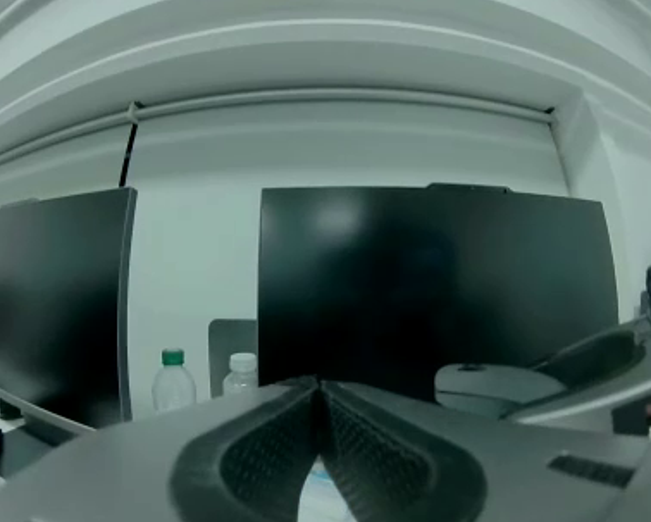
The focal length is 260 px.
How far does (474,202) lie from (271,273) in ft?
0.842

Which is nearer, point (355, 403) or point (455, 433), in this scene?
point (455, 433)

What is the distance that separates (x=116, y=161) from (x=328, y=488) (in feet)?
3.867

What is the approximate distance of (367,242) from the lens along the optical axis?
282 mm

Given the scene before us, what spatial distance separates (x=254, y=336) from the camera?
45.3 centimetres

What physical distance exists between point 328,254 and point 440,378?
16.9 centimetres

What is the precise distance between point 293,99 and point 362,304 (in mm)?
819

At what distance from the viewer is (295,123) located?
807 millimetres

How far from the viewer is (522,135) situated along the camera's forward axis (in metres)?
0.822

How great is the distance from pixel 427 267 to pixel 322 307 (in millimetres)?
124

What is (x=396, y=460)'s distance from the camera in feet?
0.206

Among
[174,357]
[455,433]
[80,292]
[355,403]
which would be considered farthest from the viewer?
[174,357]

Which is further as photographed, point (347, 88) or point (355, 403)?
point (347, 88)

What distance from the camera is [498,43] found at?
644 millimetres

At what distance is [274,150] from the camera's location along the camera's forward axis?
2.603 feet

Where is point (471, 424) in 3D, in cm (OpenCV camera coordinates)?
(4.4, 4.9, 6.5)

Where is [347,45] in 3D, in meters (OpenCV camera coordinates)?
(0.068, -0.643, 0.644)

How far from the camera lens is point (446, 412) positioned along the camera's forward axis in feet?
0.247

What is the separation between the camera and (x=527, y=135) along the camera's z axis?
82.3cm

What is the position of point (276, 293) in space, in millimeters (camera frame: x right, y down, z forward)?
(-53, 35, 274)

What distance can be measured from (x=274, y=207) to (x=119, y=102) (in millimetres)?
1026

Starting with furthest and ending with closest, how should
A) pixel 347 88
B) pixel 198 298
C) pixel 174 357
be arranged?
pixel 347 88 → pixel 198 298 → pixel 174 357

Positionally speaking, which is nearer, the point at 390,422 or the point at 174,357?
the point at 390,422
